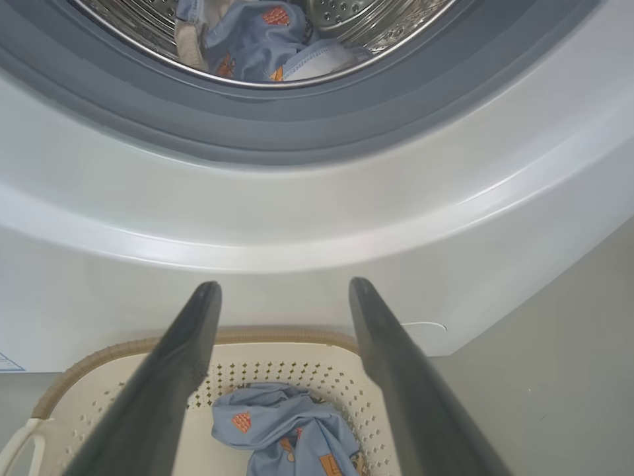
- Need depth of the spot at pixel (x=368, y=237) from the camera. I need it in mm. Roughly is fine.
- 239 millimeters
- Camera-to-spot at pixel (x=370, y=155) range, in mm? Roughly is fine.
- 192 millimeters
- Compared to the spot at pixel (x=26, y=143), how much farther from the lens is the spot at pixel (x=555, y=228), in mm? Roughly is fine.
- 101 millimeters
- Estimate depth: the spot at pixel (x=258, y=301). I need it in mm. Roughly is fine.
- 264 millimeters
